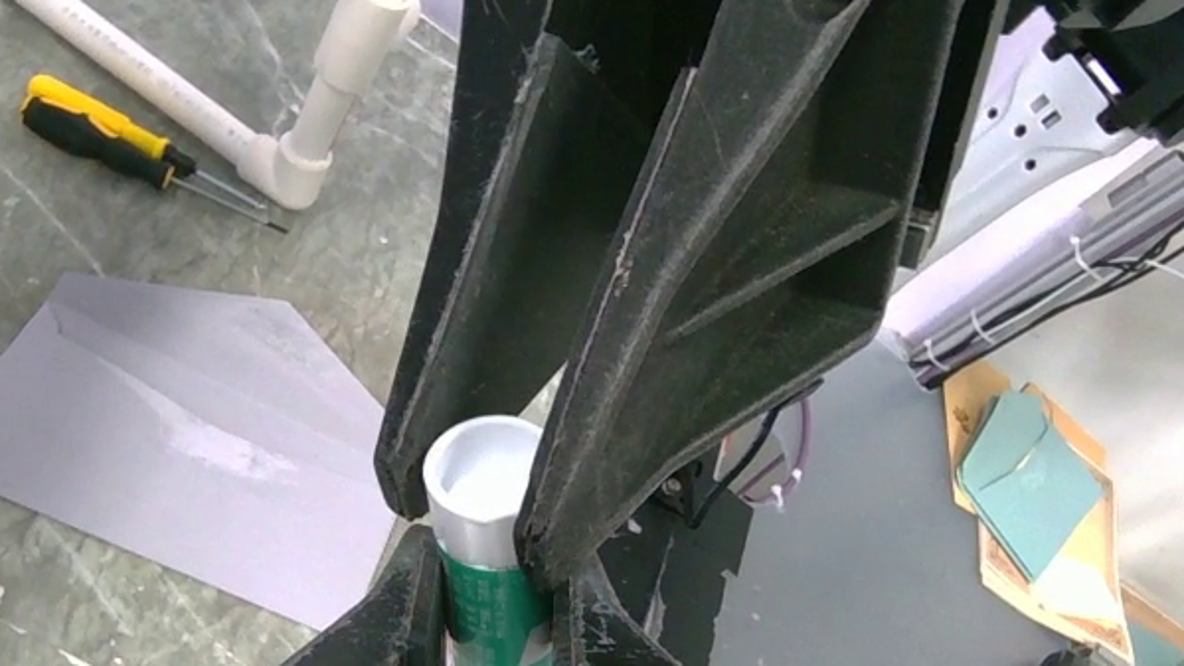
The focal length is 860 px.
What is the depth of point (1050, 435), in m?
0.935
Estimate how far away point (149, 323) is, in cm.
47.5
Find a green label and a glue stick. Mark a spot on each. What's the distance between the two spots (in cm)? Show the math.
Green label: pixel (499, 611), depth ≈ 10.5 cm
Glue stick: pixel (477, 469), depth ≈ 11.9 cm
Difference across the image ≈ 1.8 cm
Depth difference = 11.9 - 10.5 = 1.4 cm
Distance = √(difference across the image² + depth difference²) = √(1.8² + 1.4²) = 2.3 cm
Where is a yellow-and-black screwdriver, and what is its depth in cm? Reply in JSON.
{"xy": [70, 117], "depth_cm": 49.5}
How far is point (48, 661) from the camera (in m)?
0.385
